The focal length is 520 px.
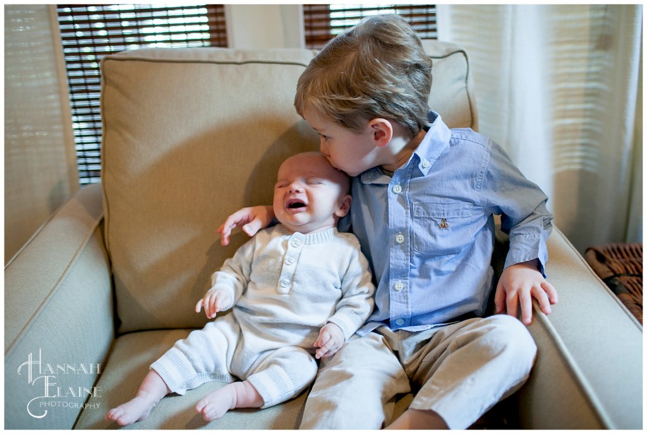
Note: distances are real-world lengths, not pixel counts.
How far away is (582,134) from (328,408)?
1044 millimetres

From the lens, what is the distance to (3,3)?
123cm

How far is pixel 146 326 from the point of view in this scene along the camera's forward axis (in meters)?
1.23

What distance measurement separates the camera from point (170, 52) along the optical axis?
4.09ft

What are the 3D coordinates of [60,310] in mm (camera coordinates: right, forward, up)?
(-519, 1027, -185)

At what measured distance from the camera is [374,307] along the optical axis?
3.68 ft

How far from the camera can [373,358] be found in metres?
1.00

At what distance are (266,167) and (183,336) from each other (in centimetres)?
43

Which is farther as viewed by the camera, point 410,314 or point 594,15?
point 594,15

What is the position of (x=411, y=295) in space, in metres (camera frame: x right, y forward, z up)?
(0.18, 1.07, -0.16)

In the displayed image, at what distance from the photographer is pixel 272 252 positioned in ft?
3.65

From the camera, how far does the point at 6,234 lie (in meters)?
1.47

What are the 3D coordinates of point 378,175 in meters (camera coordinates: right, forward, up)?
(0.12, 1.12, 0.09)

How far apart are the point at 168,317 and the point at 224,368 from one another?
0.78 feet

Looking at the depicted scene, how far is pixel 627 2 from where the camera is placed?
1235mm

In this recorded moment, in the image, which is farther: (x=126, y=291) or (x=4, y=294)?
(x=126, y=291)

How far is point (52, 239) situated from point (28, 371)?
338 millimetres

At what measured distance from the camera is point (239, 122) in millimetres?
1199

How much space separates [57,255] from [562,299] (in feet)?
3.35

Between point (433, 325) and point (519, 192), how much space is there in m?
0.33
